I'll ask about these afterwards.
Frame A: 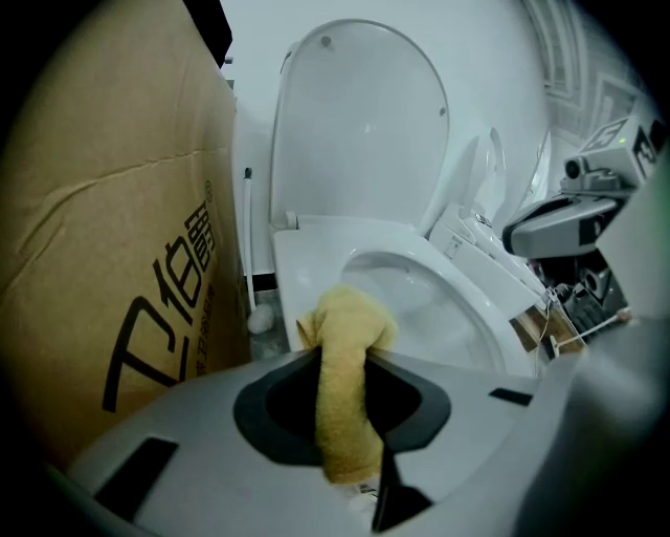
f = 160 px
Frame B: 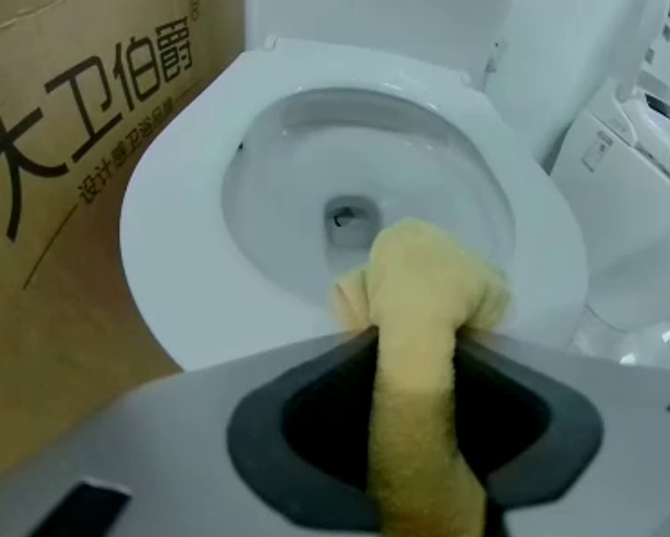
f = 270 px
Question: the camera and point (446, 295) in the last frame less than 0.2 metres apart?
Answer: Yes

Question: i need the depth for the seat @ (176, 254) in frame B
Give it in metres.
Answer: 0.146 metres

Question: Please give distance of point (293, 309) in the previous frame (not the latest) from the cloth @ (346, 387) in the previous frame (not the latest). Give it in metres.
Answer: 0.082 metres

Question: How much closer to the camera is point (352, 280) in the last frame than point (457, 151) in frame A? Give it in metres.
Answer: 0.422 metres

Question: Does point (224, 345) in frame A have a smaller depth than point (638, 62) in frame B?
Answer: Yes

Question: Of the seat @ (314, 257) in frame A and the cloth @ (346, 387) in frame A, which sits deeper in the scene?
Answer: The seat

